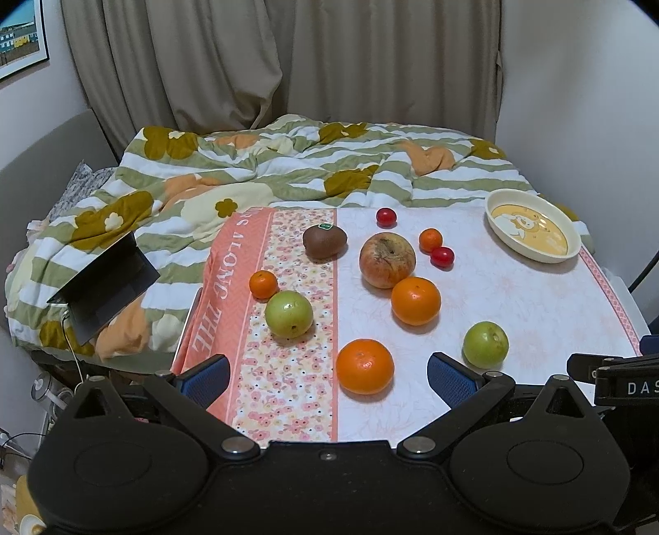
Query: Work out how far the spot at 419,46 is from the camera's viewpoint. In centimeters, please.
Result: 109.7 centimeters
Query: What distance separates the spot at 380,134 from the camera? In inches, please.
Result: 46.2 inches
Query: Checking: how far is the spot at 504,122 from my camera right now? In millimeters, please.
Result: 1184 millimeters
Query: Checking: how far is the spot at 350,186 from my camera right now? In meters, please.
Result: 0.891 meters
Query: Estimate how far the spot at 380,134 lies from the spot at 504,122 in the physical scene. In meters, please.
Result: 0.678 meters
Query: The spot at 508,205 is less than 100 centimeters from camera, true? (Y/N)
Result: Y
